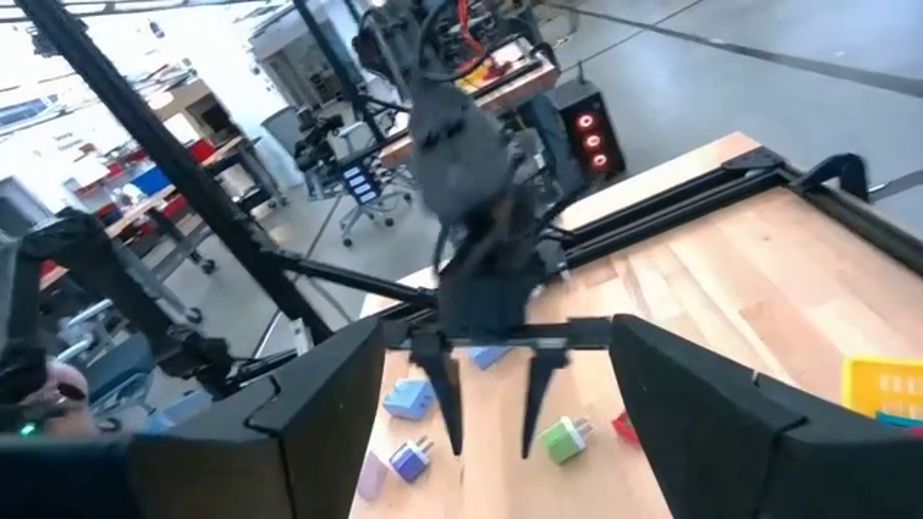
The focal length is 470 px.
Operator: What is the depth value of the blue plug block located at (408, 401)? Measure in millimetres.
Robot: About 597 millimetres.
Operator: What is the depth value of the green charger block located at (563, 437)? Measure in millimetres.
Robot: About 446 millimetres.
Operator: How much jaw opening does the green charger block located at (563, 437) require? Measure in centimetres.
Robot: Something like 3.4 centimetres.
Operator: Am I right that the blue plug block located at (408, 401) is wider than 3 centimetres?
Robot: Yep.
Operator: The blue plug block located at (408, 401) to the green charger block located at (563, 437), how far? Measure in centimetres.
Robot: About 22.3 centimetres, straight-line.
